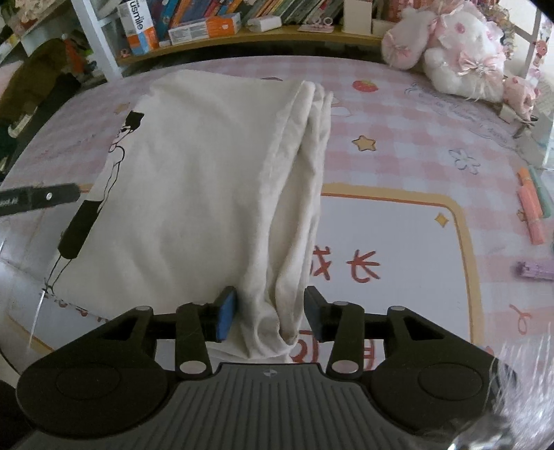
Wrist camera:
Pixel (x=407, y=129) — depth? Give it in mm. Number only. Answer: 257
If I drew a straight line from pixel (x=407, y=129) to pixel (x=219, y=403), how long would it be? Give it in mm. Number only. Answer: 316
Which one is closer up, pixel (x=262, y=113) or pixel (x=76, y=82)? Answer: pixel (x=262, y=113)
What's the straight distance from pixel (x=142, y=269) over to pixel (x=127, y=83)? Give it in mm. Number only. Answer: 498
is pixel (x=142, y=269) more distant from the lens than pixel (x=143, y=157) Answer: No.
